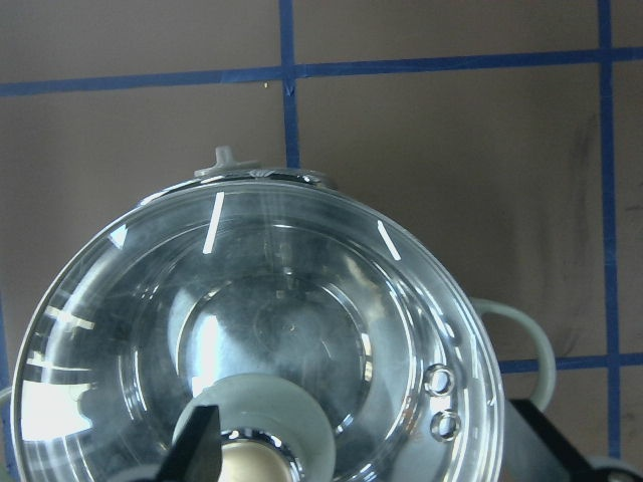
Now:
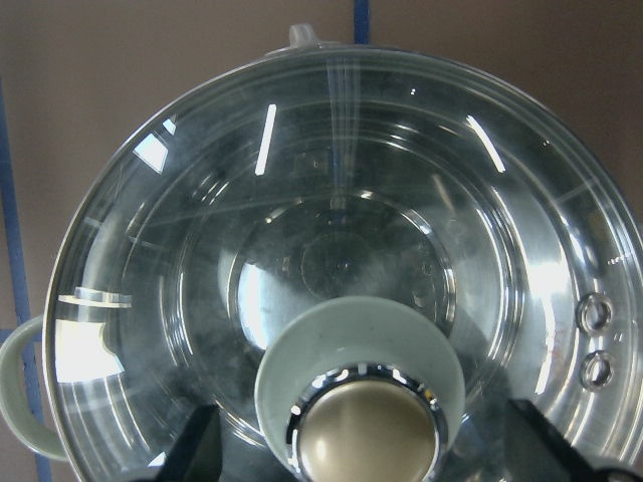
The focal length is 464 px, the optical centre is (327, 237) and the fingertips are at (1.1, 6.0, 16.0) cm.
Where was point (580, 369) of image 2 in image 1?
[430, 424]
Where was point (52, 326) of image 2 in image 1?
[20, 388]
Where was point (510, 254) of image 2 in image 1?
[416, 325]
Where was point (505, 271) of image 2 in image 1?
[412, 338]
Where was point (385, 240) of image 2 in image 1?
[310, 310]
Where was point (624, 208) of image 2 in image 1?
[466, 299]
